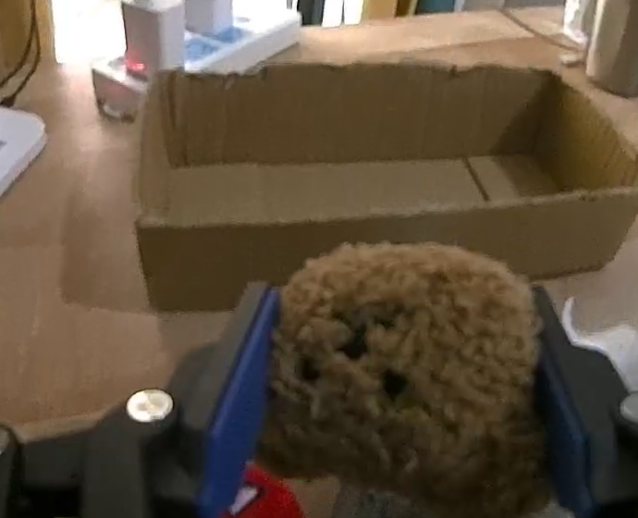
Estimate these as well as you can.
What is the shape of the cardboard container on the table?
Rectangular, with an open top
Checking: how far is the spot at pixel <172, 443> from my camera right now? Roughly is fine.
Somewhere near 8 centimeters.
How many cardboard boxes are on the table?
There is one cardboard box.
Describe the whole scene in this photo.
A gripper with black and blue jaws holds a fuzzy brown plush with dark facial features above a wooden-looking table. Behind it sits an open, empty cardboard box, with a white power strip and plugged-in adapters further back. Part of a red item shows below the plush, and a white device is partly visible at the left edge.
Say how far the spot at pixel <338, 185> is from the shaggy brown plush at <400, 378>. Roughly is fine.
Roughly 26 centimeters.
